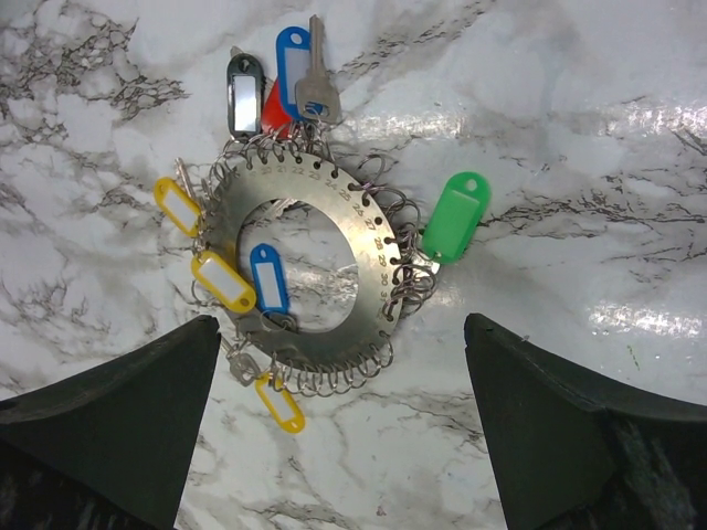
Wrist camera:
(1) To slide the blue tag @ (266, 265) toward the green tag @ (465, 199), which way do I push it, right or left, from the camera's view?
Solution: right
(2) If this shot were printed on clear film and looked at from the back, would the yellow tag @ (212, 271) appear on the right or left of the green tag @ (465, 199)?
Solution: right
